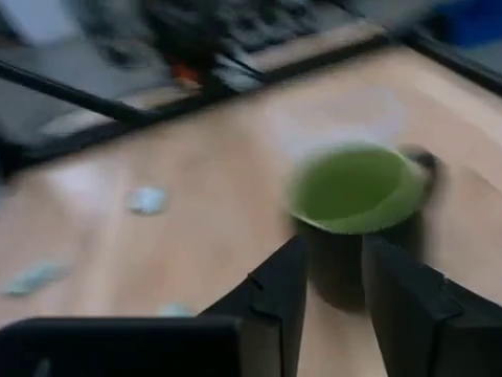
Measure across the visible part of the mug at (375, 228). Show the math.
True size ~ 7.7 cm
Opposite edges: (294, 221), (422, 233)
Size in the image = sqrt((422 - 294)**2 + (233 - 221)**2) = 129 px
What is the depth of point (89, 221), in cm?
42.9
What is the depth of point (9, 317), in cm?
33.5
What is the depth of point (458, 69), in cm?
50.9
